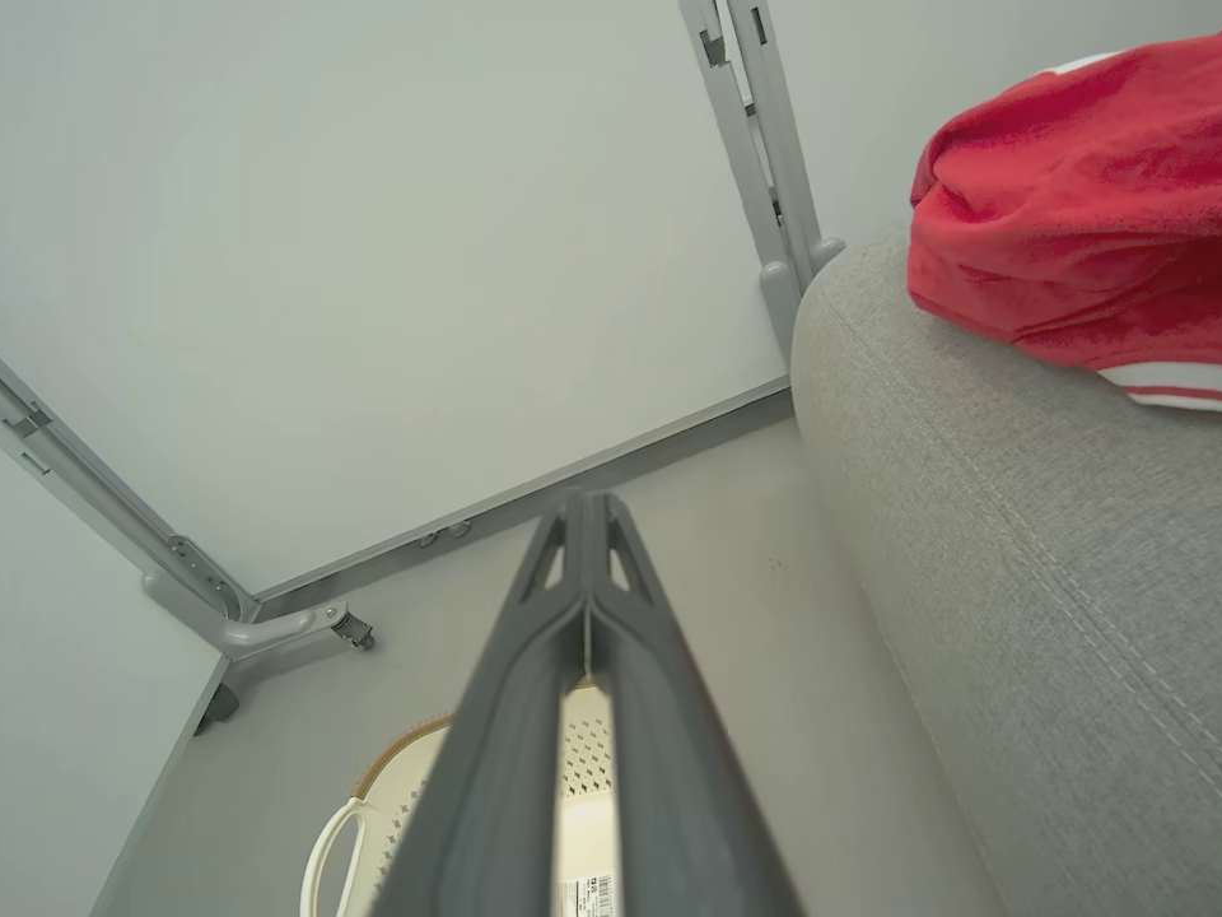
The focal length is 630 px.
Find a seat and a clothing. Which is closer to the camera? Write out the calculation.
Seat: at (1088, 572), depth: about 21.9 cm
Clothing: at (1139, 190), depth: about 18.9 cm
Comparison: 18.9 < 21.9
Closer to the camera: clothing
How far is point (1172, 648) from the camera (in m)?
0.19
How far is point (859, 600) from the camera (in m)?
0.62
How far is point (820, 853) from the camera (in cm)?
47.3
